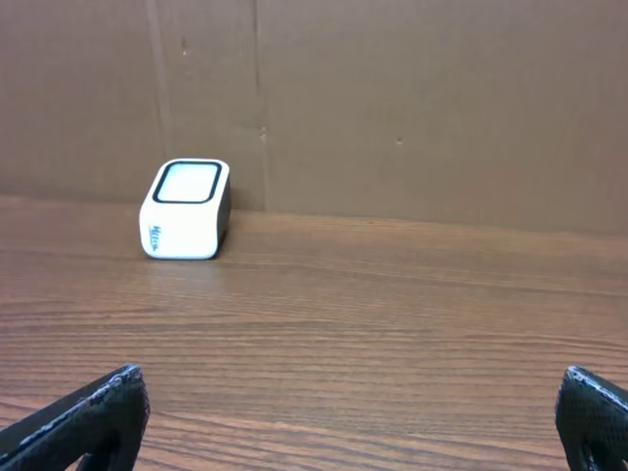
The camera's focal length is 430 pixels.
1. For my depth test, please say which of pixel <495, 394> and pixel <571, 411> is the farther object.
pixel <495, 394>
2. Can you tell how far pixel <228, 119> is from the camera?
61.3 centimetres
3. In this picture, how far from the camera is pixel <335, 319>?
41.4 centimetres
